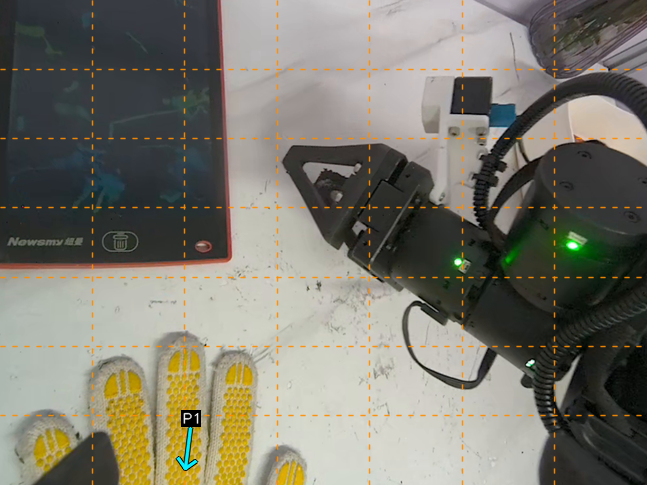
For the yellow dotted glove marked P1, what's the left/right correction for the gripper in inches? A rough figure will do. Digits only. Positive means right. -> -4
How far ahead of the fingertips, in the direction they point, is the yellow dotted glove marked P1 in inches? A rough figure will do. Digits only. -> 4
